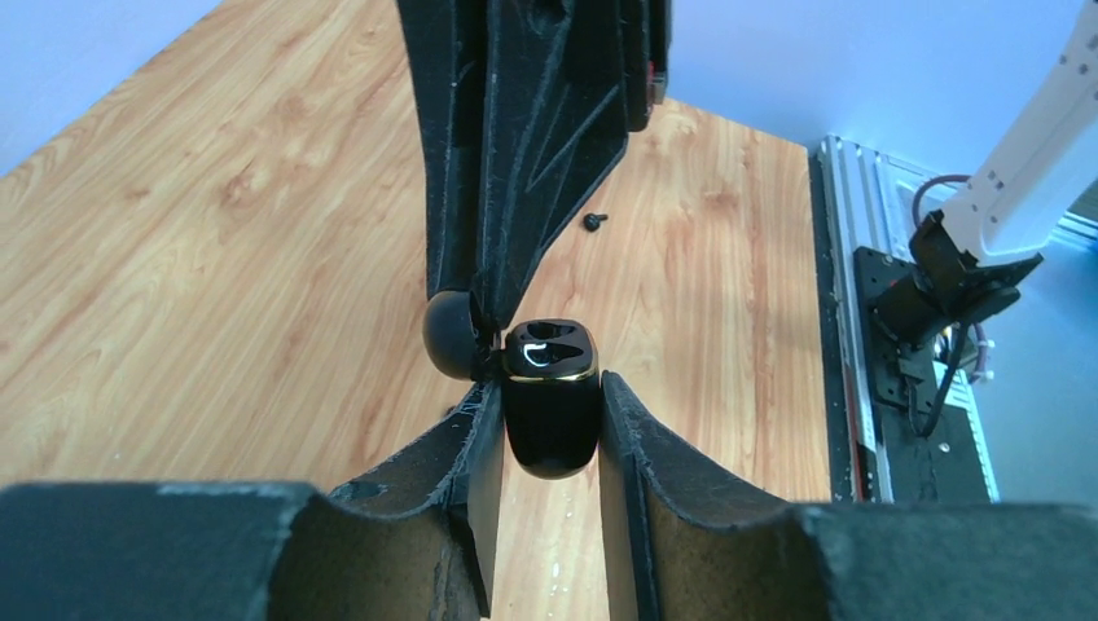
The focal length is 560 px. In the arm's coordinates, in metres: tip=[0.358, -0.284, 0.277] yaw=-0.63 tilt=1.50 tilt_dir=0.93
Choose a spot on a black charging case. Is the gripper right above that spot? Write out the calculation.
Black charging case: pixel (550, 434)
Where the gripper would land: (553, 381)
Offset right in the image ~ -0.003 m
Offset up in the image ~ -0.021 m
Image right, in the arm's axes = (cos(yaw), sin(yaw)) = (cos(-0.63), sin(-0.63)) = (0.808, -0.589)
Image up, in the arm's axes = (-sin(yaw), cos(yaw)) = (0.589, 0.808)
Move = offset right * image right + offset up * image up = -0.003 * (0.808, -0.589) + (-0.021) * (0.589, 0.808) = (-0.015, -0.015) m
Goal = tip + move = (0.358, -0.284) + (-0.015, -0.015) = (0.343, -0.299) m
Length of the move = sqrt((-0.015)**2 + (-0.015)**2) = 0.021 m
Lined up (within 0.02 m)? 0.021 >= 0.02, so no
